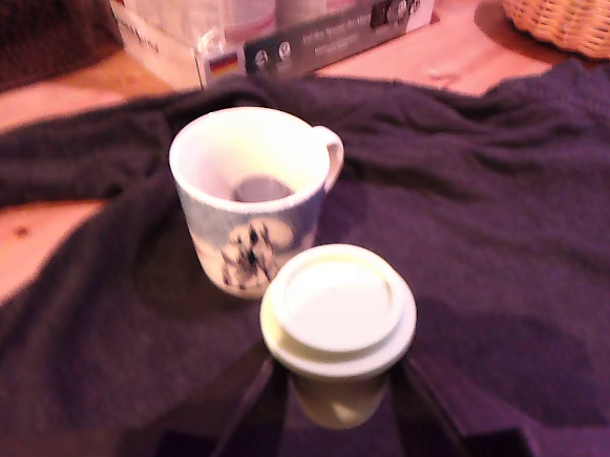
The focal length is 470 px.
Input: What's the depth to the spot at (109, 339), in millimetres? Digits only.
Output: 258
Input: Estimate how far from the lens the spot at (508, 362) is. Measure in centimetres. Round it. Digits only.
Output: 26
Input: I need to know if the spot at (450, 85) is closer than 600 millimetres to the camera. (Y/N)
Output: Y
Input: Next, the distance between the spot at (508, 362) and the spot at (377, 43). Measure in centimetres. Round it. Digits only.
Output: 37
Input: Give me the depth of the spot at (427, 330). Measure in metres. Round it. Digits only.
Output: 0.27
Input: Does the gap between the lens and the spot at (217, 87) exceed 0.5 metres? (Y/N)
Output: N
